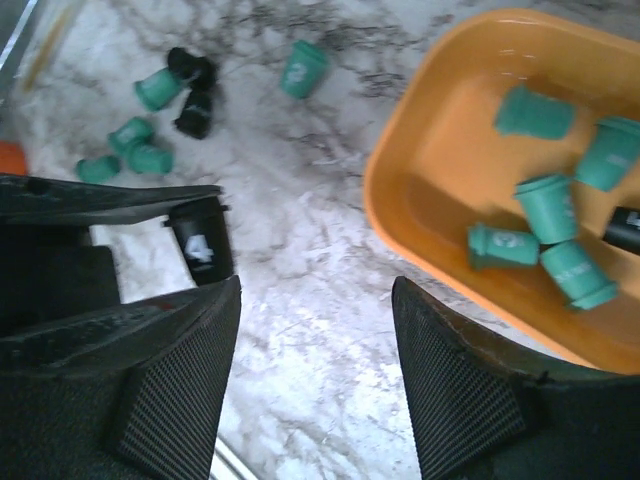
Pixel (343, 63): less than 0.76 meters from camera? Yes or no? yes
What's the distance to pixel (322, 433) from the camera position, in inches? 14.3 inches
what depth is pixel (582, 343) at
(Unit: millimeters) 246 millimeters
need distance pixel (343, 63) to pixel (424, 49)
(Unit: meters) 0.070 meters
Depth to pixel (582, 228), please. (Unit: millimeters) 270 millimeters
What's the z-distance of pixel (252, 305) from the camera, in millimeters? 391 millimeters
